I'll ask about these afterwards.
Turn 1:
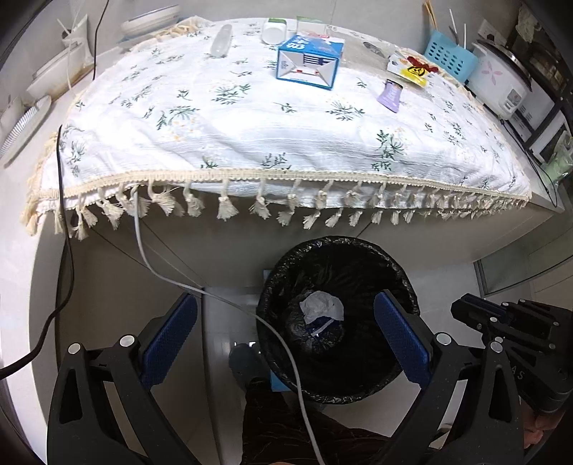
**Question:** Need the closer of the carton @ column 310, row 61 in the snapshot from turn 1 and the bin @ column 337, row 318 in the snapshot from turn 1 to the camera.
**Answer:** the carton

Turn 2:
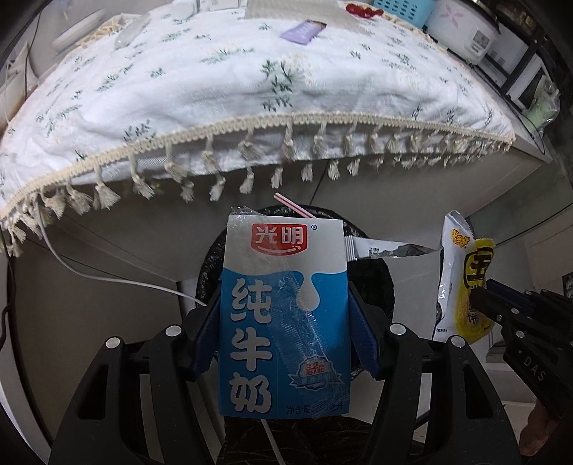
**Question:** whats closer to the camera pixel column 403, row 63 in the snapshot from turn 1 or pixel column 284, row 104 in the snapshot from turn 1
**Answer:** pixel column 284, row 104 in the snapshot from turn 1

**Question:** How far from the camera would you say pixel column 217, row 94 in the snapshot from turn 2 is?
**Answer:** roughly 121 millimeters

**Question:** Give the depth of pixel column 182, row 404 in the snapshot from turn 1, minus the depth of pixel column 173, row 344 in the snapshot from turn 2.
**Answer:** 387 millimeters

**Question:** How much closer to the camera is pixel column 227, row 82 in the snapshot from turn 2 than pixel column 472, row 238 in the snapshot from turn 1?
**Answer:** 444 millimeters

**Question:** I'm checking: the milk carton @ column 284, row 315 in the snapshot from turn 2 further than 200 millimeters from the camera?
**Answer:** no

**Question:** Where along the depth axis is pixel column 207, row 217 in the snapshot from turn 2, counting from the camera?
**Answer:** roughly 347 millimeters

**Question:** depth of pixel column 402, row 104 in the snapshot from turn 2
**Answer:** roughly 156 millimeters

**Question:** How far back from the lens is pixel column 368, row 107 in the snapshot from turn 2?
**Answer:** roughly 155 millimeters

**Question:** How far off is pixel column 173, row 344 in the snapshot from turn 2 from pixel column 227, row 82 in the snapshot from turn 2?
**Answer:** roughly 150 millimeters

